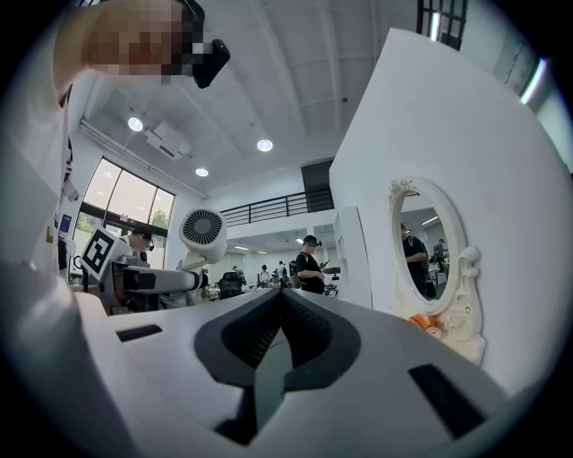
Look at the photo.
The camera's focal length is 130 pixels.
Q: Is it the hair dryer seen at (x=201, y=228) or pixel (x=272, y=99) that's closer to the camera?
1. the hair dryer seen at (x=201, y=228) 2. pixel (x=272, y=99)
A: 1.
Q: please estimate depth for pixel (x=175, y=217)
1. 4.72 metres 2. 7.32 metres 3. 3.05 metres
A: 1.
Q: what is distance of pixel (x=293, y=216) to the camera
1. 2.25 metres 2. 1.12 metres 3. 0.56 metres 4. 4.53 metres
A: 4.
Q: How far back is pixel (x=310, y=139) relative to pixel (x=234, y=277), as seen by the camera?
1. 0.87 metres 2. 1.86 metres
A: 2.
